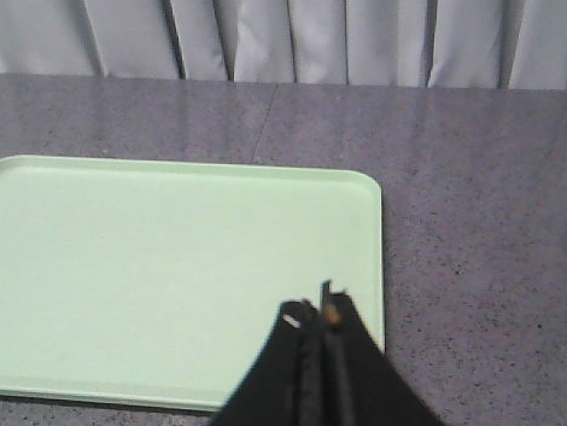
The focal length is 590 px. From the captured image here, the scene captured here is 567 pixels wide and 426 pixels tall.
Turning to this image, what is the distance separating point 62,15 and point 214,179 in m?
0.367

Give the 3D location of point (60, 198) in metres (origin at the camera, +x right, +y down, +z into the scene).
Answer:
(-0.200, -0.014, 0.547)

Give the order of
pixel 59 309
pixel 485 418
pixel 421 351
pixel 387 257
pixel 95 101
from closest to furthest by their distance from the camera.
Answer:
1. pixel 485 418
2. pixel 421 351
3. pixel 59 309
4. pixel 387 257
5. pixel 95 101

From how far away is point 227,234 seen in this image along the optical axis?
1.627ft

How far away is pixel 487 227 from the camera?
501mm

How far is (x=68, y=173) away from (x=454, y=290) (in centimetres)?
37.7

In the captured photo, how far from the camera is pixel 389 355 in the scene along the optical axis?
394mm

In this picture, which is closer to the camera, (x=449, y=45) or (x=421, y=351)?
(x=421, y=351)

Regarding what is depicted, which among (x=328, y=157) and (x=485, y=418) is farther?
(x=328, y=157)

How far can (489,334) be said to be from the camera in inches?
15.94

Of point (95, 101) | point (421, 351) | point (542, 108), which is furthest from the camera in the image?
point (95, 101)

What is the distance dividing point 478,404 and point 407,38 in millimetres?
491

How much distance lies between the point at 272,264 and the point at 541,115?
39.7cm

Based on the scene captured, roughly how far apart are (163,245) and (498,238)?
0.275 m

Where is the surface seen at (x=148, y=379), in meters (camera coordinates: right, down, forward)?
(-0.083, 0.103, 0.382)

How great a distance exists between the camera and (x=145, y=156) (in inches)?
24.25

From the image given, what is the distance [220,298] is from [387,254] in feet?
0.455

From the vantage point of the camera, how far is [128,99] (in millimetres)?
738

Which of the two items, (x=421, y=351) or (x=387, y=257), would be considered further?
(x=387, y=257)

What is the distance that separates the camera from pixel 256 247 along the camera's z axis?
1.580 feet

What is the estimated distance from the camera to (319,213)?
52.0cm

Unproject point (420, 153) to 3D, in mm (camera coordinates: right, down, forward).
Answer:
(142, -61, 608)

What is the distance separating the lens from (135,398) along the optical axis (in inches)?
14.13
